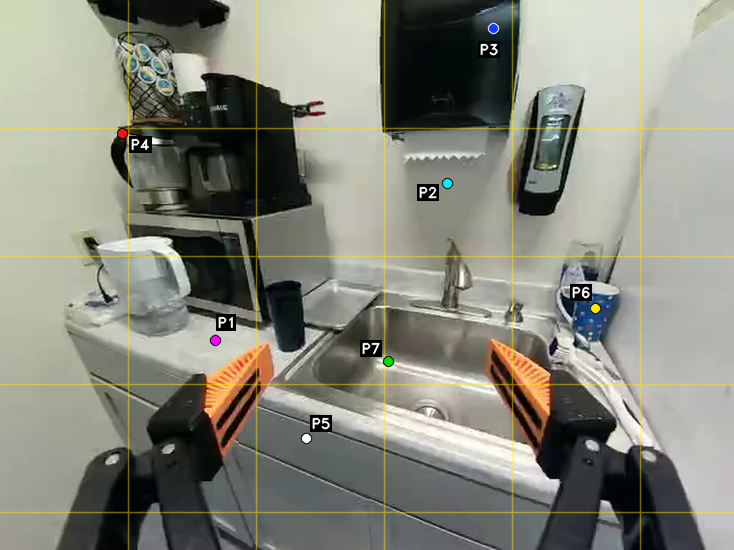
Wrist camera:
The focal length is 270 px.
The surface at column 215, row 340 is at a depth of 77.0 cm.
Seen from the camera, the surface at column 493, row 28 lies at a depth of 54.2 cm.
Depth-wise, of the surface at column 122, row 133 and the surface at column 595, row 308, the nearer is the surface at column 595, row 308.
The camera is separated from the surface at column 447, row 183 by 88.9 cm.
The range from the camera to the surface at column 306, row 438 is 57.8 cm.
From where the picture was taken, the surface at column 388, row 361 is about 97.7 cm away.
